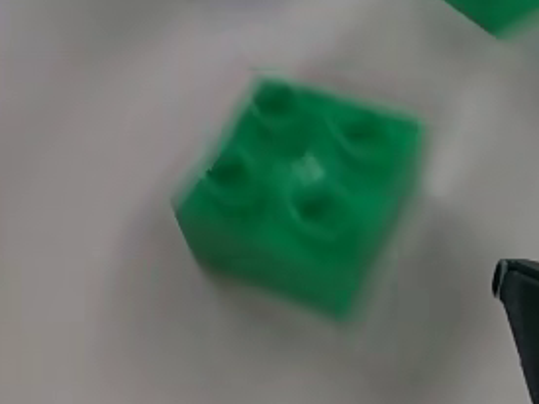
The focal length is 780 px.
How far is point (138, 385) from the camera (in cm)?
14.6
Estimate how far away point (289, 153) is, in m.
0.14
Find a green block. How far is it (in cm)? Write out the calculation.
Position in the image: (294, 202)
Edge pixels: (258, 285), (331, 96)
Span in pixels = √((331 - 258)² + (285 - 96)²) = 203 px
True span ≈ 3.7 cm
Depth = focal length × true span / span in pixels = 780 × 3.7 / 203 = 14.2 cm
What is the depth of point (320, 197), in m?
0.13
